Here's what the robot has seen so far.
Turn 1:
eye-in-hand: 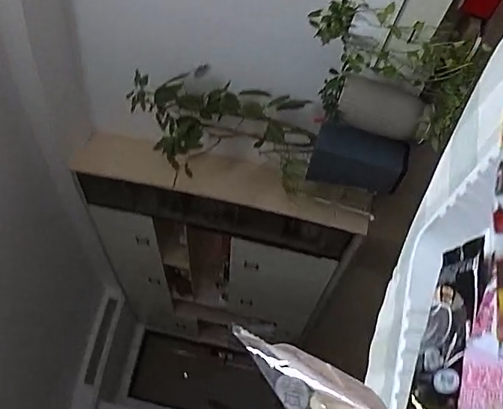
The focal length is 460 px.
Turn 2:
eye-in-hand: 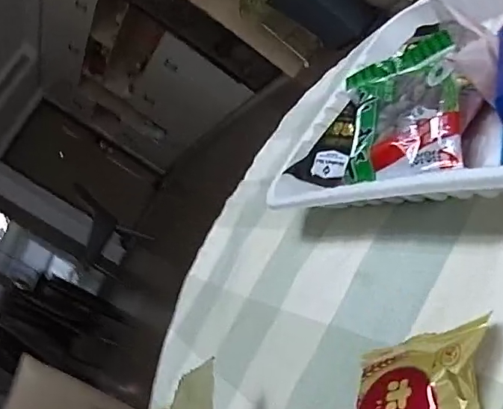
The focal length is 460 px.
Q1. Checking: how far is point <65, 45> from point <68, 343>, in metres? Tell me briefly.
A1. Just about 3.01 metres.

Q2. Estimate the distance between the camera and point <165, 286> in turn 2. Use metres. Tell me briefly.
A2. 2.91 metres, roughly.

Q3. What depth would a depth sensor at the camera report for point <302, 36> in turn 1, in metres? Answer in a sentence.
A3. The camera is 2.43 metres from point <302, 36> in turn 1.

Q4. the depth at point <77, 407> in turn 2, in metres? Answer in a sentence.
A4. The camera is 1.21 metres from point <77, 407> in turn 2.

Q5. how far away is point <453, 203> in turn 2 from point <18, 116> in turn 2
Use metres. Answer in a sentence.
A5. That's roughly 5.94 metres.

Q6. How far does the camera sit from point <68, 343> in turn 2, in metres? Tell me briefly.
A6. Looks like 3.23 metres.

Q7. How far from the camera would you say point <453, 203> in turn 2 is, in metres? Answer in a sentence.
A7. Its depth is about 0.19 metres.

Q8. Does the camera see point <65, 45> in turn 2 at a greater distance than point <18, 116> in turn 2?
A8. no

